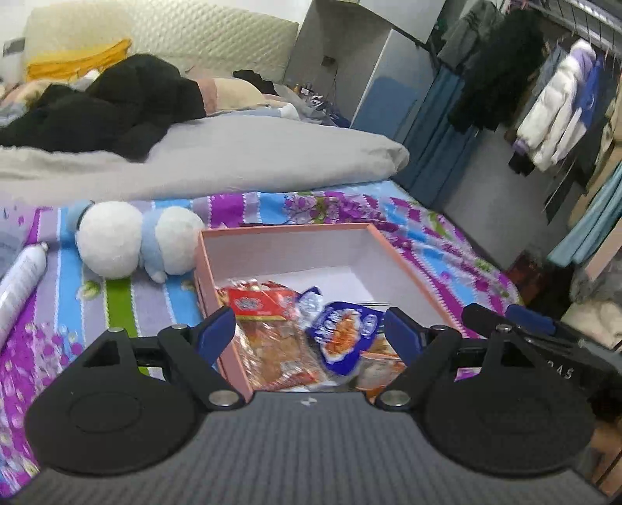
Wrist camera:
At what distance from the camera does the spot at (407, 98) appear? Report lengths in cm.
The camera is 159.4 cm from the spot at (407, 98).

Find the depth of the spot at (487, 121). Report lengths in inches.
About 50.3 in.

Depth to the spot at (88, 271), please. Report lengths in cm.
Roughly 38.7 cm from the viewpoint.

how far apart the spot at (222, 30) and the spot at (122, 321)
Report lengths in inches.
~69.3 in

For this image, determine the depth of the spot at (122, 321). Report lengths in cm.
36.0 cm, roughly.

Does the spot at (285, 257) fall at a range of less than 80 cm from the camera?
Yep

